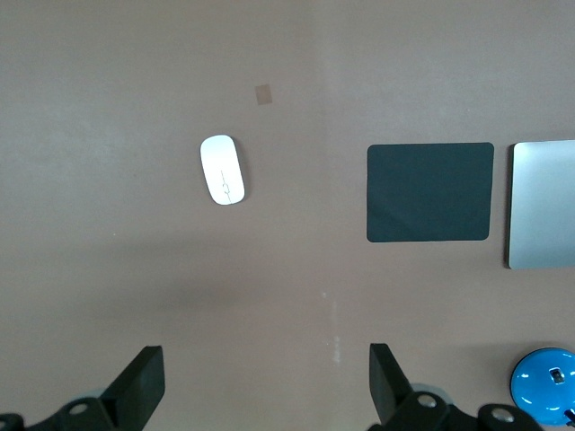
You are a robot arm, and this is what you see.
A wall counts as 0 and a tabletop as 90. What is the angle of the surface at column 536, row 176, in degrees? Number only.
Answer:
90
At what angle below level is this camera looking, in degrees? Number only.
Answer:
81
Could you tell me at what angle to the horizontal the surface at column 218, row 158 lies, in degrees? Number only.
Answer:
3
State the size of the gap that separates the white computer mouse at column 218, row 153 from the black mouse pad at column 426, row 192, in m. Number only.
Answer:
0.202
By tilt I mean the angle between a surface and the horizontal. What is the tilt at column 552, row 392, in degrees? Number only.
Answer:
13
